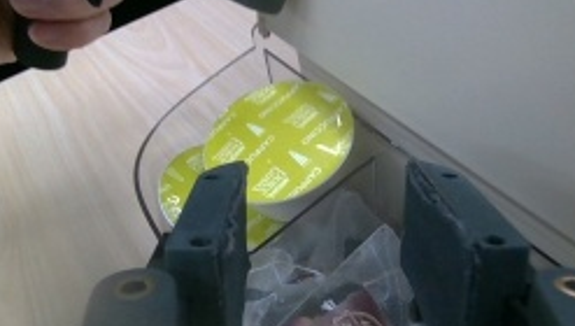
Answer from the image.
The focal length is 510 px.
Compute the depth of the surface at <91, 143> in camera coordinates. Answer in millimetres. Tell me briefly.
Roughly 372mm.

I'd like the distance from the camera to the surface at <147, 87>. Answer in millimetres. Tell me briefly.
I'd estimate 412mm.

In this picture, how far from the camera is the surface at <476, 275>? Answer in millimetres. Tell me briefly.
Somewhere near 73mm.

